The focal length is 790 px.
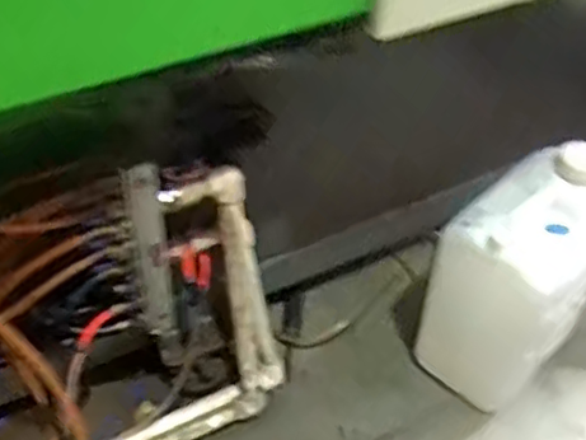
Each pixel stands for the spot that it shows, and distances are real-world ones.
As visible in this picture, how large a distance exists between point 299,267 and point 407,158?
0.332 metres

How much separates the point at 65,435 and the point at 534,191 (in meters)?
0.897

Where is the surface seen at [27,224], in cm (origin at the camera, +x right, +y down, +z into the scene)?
(-36.2, 0.6, 108.9)

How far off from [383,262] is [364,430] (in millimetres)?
389

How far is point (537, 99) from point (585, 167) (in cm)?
35.4

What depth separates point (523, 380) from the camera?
4.897ft

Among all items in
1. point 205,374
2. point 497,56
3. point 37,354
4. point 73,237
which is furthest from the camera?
point 497,56

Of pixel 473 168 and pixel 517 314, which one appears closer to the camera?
pixel 517 314

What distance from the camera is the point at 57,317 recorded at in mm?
1213

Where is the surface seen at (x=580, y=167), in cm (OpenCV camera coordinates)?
(49.3, -9.1, 134.5)

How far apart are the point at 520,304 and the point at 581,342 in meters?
0.482

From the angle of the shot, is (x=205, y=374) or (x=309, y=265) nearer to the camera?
(x=205, y=374)

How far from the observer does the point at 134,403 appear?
1.553 meters

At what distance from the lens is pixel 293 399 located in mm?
1485

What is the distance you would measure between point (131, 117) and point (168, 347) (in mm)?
541

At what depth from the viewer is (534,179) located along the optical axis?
131.7 cm

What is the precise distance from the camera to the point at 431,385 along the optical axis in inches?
56.84

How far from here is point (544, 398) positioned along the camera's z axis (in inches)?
59.65

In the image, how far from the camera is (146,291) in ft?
4.146

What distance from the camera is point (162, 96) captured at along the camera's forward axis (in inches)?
41.43

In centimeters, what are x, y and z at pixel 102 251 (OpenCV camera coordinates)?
(-27.8, 4.5, 116.2)

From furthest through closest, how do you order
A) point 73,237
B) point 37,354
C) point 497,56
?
1. point 497,56
2. point 37,354
3. point 73,237

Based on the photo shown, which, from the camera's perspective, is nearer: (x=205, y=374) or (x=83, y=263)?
(x=83, y=263)
